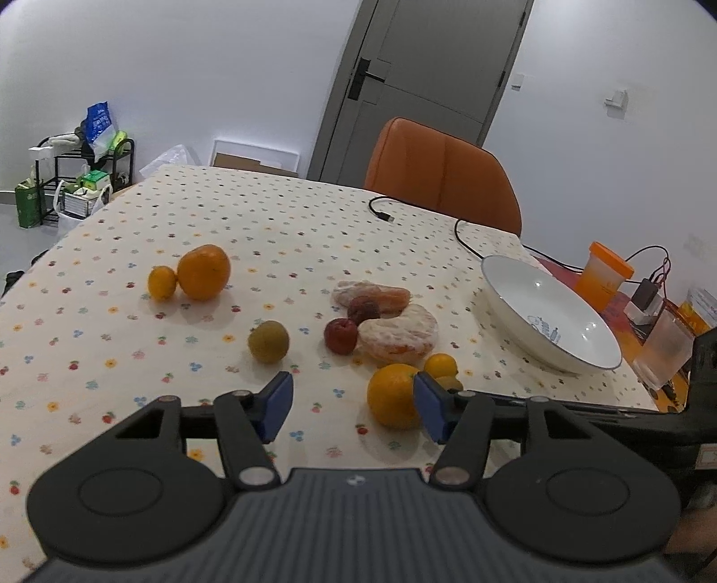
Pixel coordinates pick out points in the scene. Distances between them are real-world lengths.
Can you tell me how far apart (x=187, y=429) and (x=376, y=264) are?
0.29 m

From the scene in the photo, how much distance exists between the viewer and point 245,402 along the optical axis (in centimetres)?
9.8

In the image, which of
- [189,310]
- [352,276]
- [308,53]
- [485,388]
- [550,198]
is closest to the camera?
[189,310]

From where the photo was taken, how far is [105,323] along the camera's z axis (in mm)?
177

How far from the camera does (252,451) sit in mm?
68

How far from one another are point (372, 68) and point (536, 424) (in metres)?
1.75

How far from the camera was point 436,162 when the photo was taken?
721mm

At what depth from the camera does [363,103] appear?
58.15 inches

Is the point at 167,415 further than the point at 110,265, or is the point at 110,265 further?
the point at 110,265

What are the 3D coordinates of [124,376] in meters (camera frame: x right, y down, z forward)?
(-0.133, 0.044, 0.155)

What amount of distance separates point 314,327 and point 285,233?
0.15 m

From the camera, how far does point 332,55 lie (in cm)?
131.5

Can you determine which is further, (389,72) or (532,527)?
(389,72)

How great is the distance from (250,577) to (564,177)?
1450 millimetres

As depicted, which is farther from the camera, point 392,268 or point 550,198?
point 550,198

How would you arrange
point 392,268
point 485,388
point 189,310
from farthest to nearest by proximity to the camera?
1. point 392,268
2. point 485,388
3. point 189,310

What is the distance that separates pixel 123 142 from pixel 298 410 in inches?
70.33

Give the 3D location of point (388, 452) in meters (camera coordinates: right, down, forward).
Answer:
(0.018, 0.086, 0.174)

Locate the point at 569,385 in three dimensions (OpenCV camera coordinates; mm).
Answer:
(216, 88, 280)

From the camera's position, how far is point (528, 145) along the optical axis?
4.273 ft

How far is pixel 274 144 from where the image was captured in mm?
1546

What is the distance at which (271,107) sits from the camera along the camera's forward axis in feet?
4.69

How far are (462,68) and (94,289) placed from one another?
1.88 m
